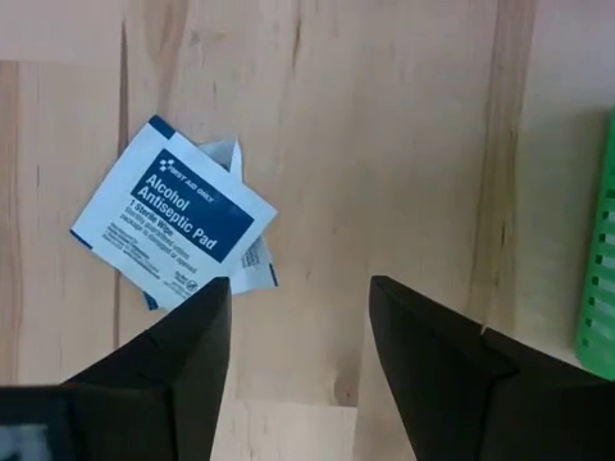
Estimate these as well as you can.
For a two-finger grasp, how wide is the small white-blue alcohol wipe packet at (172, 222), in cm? Close to 5.1 centimeters.
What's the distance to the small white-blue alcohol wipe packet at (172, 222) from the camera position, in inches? It's about 5.3 inches away.
